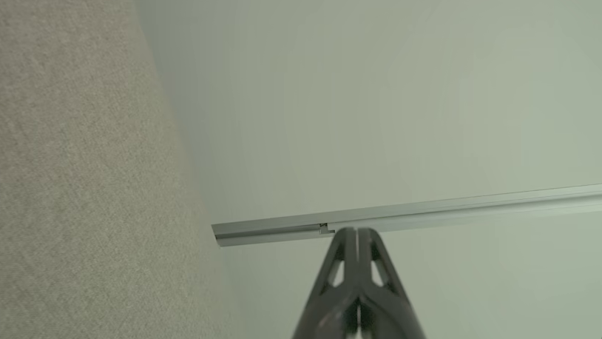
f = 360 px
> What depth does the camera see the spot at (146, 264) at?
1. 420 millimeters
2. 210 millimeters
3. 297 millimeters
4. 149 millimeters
3
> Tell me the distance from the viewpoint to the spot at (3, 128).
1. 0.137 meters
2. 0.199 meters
2
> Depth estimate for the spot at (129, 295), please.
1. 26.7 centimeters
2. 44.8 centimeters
1
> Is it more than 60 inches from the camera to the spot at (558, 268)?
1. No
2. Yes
1
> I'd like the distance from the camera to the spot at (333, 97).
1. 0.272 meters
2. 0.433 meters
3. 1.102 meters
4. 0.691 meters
4
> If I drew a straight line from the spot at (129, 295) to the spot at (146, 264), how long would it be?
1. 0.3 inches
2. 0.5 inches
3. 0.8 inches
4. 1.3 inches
4
